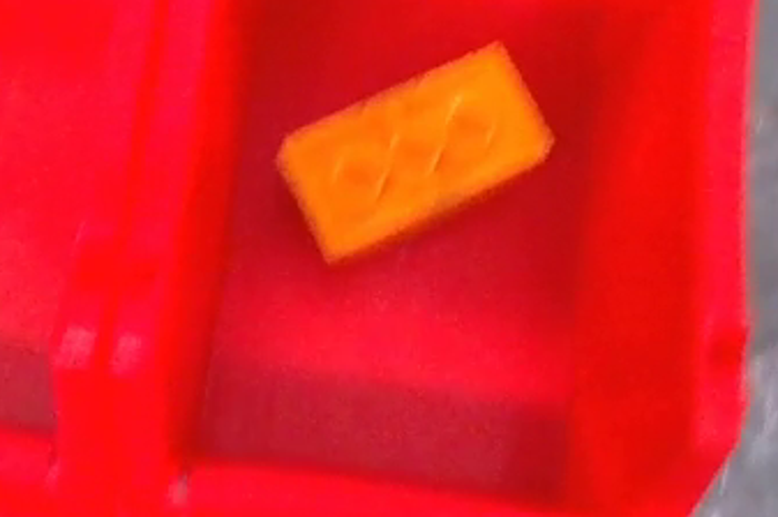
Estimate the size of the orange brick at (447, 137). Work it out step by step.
Actual size ~ 6.6 cm
Edge pixels: (301, 204), (532, 99)
Apparent size = sqrt((532 - 301)**2 + (204 - 99)**2) = 254 px
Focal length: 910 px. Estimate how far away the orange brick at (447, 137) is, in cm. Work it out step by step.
Depth = focal length * actual size / apparent size = 910 * 6.6 / 254 = 23.6 cm
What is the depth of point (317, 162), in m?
0.23
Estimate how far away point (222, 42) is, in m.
0.20
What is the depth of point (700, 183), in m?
0.18
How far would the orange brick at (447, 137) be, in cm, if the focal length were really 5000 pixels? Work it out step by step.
Depth = focal length * actual size / apparent size = 5000 * 6.6 / 254 = 129.9 cm
